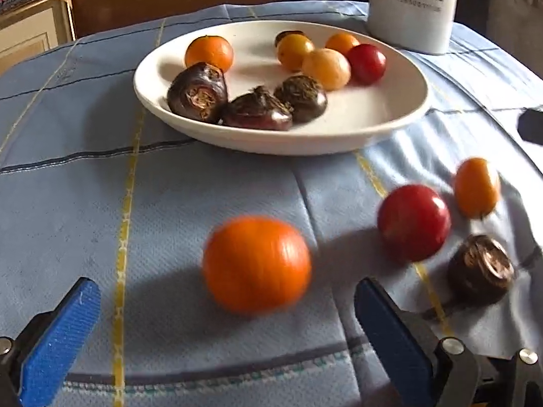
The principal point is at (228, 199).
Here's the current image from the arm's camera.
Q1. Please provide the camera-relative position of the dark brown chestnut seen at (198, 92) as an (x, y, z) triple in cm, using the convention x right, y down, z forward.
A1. (-1.9, -6.8, 20.1)

